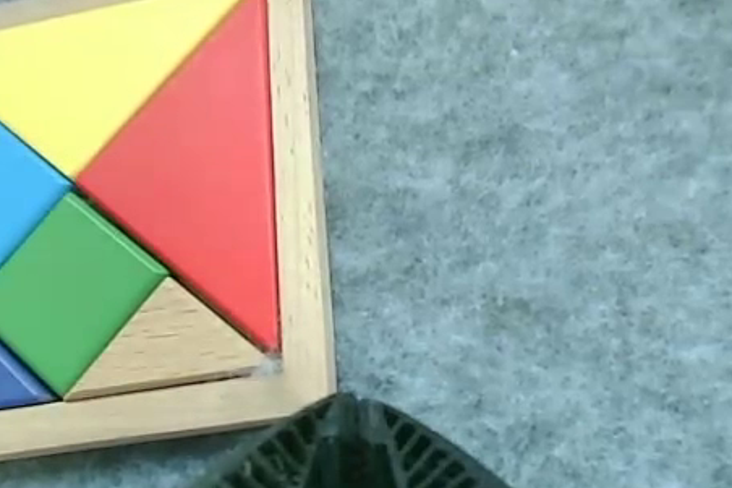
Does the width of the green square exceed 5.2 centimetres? Nope
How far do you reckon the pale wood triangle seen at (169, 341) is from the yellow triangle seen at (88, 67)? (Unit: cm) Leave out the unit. 7.4
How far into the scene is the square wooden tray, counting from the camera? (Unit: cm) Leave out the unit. 15.9
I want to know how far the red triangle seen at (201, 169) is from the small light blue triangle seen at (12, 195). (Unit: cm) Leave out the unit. 4.6
